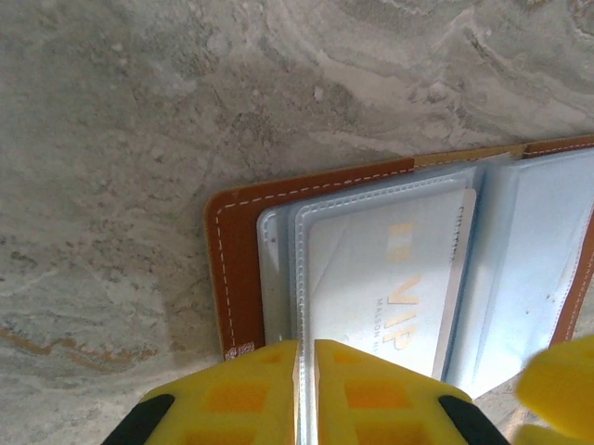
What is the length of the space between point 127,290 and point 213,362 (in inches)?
1.27

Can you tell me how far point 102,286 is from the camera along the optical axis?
7.8 centimetres

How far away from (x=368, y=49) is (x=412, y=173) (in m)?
0.04

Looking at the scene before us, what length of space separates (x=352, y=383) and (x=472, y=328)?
0.08 meters

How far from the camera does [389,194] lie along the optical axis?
0.09 meters

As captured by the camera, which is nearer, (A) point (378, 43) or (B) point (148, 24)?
(B) point (148, 24)

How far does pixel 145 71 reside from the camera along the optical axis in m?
0.07

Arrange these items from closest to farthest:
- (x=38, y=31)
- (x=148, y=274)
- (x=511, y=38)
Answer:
(x=38, y=31) → (x=148, y=274) → (x=511, y=38)

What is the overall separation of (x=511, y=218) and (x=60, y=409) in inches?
5.25

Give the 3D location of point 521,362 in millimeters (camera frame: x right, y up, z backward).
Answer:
(94, -60, -155)

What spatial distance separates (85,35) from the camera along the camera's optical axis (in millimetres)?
61

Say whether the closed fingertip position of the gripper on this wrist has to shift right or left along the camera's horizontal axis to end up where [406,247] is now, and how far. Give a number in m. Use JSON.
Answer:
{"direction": "right", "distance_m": 0.028}

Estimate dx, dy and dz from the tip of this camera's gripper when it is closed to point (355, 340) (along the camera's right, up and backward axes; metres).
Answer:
(0.014, 0.001, -0.011)

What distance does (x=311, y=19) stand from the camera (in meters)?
0.08

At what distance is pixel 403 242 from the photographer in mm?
100

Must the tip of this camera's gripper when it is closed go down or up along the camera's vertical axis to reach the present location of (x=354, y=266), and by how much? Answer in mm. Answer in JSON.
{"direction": "up", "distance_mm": 24}

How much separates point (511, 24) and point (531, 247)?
71mm

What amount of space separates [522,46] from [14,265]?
138mm

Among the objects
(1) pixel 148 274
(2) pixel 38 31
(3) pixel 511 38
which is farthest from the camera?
(3) pixel 511 38

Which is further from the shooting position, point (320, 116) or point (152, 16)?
point (320, 116)

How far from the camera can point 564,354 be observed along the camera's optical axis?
0.08 meters

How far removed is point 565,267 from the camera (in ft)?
0.46

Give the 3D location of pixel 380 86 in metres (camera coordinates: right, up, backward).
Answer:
(0.020, 0.034, -0.089)

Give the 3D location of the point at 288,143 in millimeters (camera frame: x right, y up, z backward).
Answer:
(-3, 18, -84)

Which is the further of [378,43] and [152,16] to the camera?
[378,43]

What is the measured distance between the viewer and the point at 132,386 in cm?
9.0

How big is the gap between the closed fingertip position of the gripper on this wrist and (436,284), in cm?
4.8
